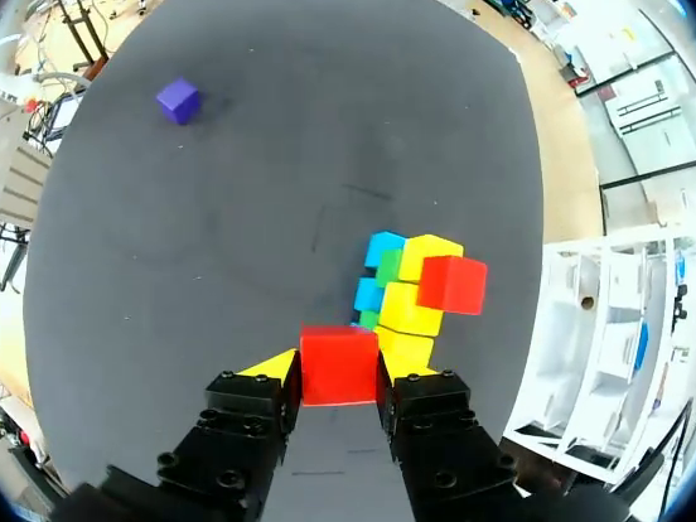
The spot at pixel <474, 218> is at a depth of 0.287 meters.
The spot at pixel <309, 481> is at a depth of 0.215 meters.
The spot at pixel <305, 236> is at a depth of 0.227 meters.
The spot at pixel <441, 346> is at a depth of 0.266 meters.
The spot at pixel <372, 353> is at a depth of 0.111 meters.
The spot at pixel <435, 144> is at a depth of 0.275 meters.
